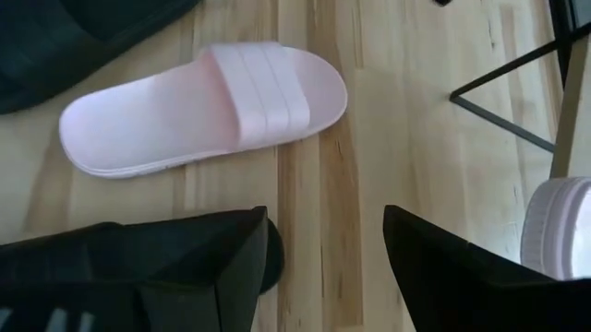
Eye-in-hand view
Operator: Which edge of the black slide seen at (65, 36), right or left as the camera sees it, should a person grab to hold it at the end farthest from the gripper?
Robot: Left
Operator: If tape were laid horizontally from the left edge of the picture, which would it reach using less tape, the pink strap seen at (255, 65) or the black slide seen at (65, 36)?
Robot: The black slide
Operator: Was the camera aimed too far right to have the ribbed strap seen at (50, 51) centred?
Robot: Yes
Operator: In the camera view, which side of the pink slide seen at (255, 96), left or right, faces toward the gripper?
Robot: Right
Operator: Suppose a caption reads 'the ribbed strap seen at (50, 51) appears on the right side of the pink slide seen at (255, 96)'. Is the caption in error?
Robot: Yes
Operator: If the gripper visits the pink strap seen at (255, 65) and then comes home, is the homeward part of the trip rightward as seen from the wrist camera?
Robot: Yes
